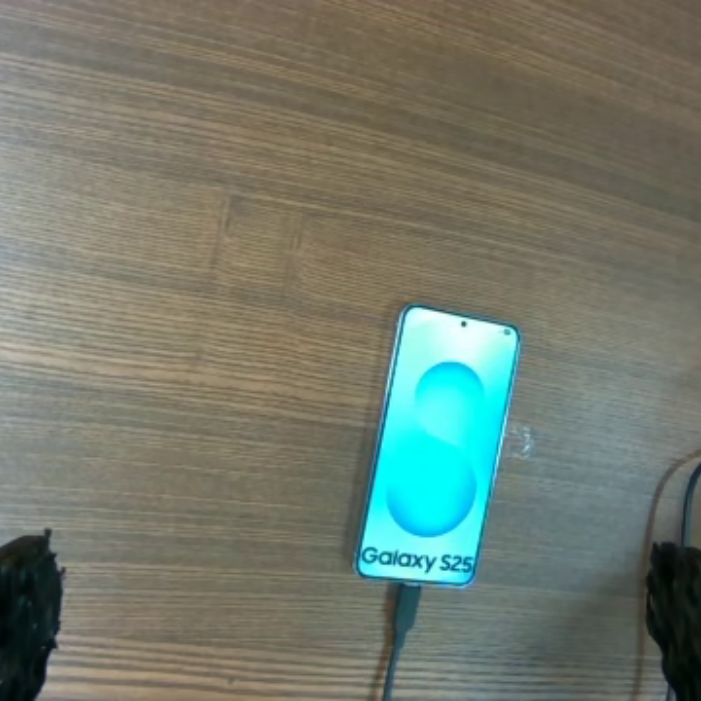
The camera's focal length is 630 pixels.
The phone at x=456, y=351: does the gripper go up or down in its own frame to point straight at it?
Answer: down
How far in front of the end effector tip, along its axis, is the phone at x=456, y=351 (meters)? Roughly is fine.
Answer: 0.23 meters
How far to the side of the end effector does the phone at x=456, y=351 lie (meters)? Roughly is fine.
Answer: 0.05 meters right
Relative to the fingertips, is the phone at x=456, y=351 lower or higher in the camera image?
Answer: higher
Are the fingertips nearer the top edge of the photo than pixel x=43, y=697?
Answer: yes
